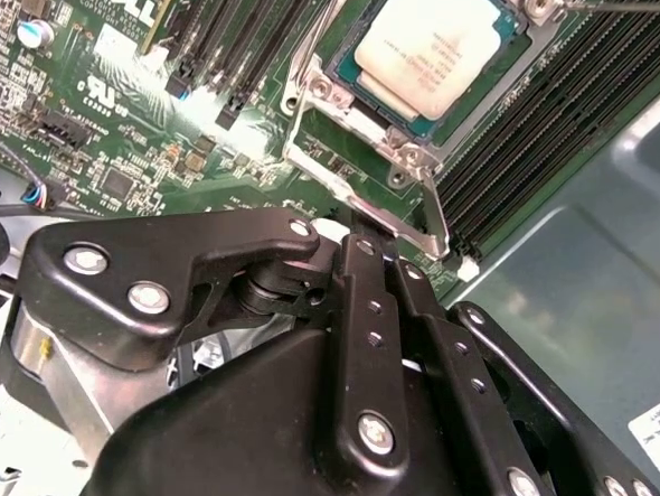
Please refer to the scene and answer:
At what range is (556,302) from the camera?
175 millimetres

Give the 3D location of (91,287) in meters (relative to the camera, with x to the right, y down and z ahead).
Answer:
(-0.036, 0.006, 0.065)

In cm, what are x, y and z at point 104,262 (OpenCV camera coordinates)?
(-3.7, 0.2, 7.1)

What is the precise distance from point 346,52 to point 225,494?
15.3 cm

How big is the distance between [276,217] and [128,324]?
0.055m

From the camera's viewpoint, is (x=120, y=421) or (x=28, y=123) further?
(x=28, y=123)

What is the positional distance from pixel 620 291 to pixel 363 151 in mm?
110

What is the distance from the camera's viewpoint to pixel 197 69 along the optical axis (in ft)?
0.531

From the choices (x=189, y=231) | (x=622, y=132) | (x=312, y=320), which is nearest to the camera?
(x=189, y=231)

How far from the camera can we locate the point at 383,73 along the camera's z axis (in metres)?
0.165

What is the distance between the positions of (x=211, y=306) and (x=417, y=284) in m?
0.056

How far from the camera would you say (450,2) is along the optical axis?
6.07 inches

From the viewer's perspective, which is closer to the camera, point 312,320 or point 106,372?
point 106,372

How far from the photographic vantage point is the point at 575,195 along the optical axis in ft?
0.634

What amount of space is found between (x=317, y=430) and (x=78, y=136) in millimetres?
168

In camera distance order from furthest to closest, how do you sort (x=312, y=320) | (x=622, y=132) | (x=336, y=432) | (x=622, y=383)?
(x=622, y=132), (x=622, y=383), (x=312, y=320), (x=336, y=432)

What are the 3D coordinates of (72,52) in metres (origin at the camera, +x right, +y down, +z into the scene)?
(-0.098, -0.074, 0.166)

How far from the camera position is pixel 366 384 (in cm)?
7.1

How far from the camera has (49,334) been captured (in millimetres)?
68

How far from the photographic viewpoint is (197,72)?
162 millimetres

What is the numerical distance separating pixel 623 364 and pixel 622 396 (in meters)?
0.010

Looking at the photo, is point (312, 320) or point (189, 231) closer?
point (189, 231)

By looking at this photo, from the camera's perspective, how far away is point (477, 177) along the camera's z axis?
19.5cm
